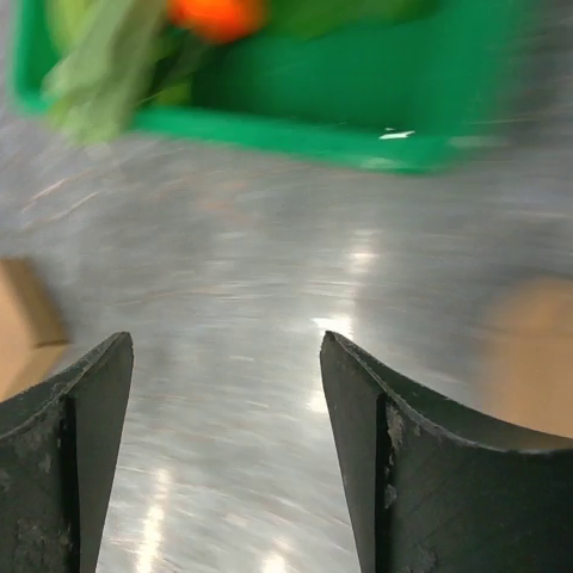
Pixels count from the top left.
Which way does the brown cardboard box at (7,340) travel if it's shoved outward, away from the photo's middle, left or right? -> left
Compared with the right side of the image, does the left side show less or more of the brown cardboard box at (7,340)? -> more
